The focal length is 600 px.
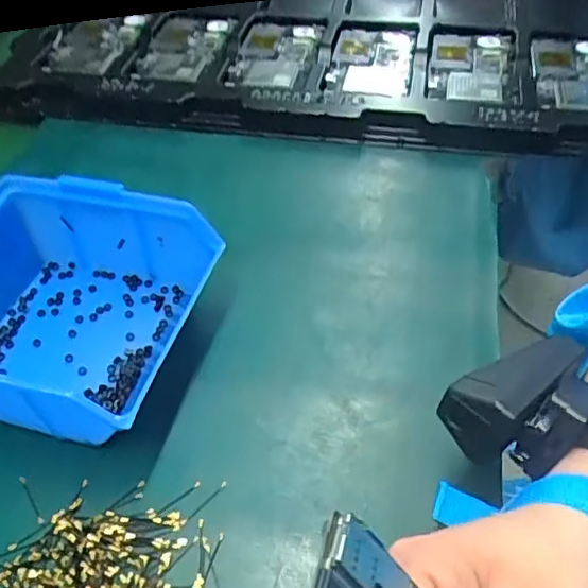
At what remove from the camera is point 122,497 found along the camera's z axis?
0.930ft

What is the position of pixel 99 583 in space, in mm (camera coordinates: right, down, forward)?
(-82, 122, 255)

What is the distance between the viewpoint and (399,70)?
52.8 cm

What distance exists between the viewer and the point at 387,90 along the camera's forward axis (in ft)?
1.76

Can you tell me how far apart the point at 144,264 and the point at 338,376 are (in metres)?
0.13

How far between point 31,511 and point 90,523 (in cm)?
3.1

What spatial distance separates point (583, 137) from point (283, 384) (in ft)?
0.96

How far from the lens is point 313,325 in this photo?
1.177 ft

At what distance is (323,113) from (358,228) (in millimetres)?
105

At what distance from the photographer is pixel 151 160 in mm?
453

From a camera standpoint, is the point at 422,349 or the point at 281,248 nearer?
the point at 422,349

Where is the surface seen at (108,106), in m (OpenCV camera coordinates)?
(-0.150, -0.152, 0.490)

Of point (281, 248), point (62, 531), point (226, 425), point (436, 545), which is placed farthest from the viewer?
point (281, 248)

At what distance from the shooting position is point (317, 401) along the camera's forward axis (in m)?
0.32

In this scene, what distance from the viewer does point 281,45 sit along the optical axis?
0.54 meters

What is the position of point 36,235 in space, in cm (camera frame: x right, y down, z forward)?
(-15.8, -3.6, 37.0)

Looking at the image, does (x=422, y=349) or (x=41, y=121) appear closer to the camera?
(x=422, y=349)

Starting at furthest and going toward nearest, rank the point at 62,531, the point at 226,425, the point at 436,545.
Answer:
1. the point at 226,425
2. the point at 62,531
3. the point at 436,545

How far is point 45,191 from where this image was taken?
1.124ft

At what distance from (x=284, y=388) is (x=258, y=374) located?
0.059ft

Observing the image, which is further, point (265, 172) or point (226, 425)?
point (265, 172)

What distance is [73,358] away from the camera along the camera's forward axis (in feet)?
1.09

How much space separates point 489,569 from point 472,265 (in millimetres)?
230
